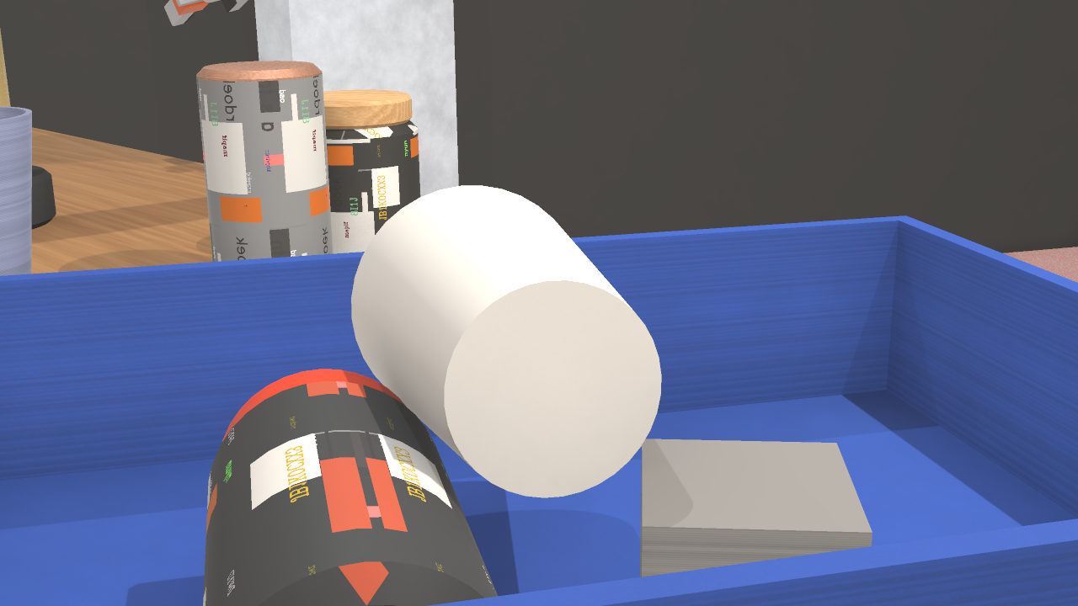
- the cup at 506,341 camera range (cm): 28.8
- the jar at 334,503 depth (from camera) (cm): 25.7
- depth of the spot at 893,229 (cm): 48.3
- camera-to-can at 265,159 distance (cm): 63.0
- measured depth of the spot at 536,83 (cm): 301.6
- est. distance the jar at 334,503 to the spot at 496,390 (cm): 5.1
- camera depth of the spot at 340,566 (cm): 23.1
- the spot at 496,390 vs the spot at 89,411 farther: spot at 89,411
